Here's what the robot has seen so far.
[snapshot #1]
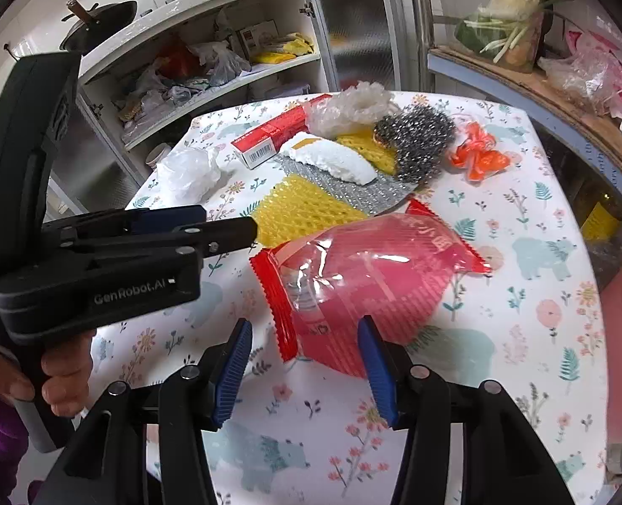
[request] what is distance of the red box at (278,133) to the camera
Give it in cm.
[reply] 24.5
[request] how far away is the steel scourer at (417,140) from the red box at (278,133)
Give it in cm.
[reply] 14.2
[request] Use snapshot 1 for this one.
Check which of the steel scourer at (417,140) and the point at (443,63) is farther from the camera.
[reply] point at (443,63)
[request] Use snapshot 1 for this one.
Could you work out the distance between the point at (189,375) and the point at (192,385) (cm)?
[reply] 0.5
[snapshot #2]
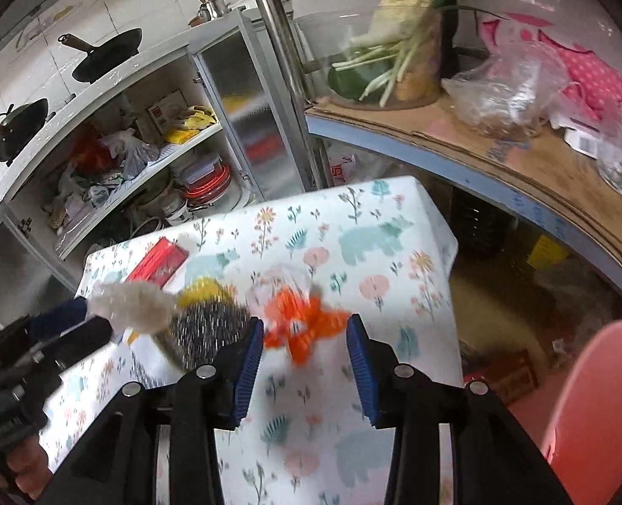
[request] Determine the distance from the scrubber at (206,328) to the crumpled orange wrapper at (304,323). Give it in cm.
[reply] 6.1
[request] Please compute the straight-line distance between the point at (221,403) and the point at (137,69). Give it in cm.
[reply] 81.2
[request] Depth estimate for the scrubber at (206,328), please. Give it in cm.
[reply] 14.8
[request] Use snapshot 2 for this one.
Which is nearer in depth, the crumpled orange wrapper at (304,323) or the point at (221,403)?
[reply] point at (221,403)
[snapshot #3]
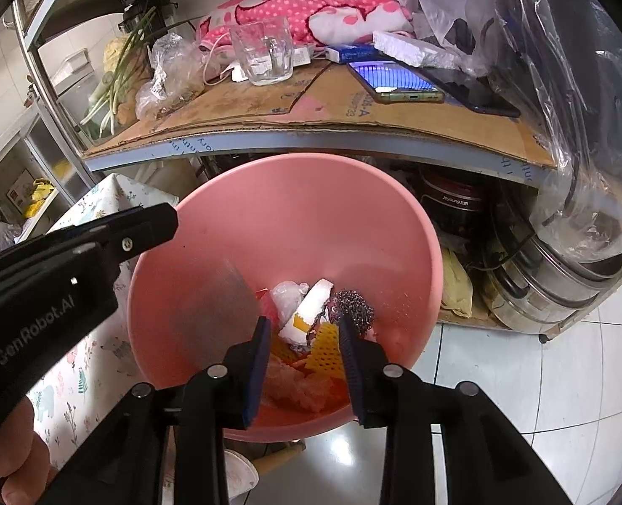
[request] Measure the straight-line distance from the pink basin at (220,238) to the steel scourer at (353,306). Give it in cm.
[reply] 17.9
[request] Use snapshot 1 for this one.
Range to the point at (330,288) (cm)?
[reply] 12.9
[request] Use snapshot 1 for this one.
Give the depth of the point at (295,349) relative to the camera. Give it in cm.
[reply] 11.2
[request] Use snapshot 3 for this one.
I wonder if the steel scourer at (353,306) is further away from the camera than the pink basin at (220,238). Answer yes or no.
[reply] yes
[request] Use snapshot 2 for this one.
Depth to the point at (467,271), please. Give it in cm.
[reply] 55.3
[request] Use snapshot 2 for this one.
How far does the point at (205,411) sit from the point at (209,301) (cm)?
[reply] 10.2
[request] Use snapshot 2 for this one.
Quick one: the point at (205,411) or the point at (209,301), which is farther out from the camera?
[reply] point at (209,301)
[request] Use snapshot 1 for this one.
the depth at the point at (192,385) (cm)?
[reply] 6.8
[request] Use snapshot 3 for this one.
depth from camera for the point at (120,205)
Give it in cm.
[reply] 28.7
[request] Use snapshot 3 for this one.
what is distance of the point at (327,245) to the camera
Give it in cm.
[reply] 27.6
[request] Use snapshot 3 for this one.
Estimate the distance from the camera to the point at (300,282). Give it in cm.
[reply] 34.2
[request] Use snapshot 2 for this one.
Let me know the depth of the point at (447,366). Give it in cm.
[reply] 13.7
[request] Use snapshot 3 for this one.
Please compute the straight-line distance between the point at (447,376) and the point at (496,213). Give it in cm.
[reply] 38.3
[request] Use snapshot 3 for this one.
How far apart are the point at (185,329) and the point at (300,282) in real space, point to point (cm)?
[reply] 17.3
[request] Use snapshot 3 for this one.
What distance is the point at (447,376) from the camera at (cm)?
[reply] 49.7
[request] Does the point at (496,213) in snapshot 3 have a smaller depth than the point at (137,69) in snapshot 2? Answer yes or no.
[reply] yes
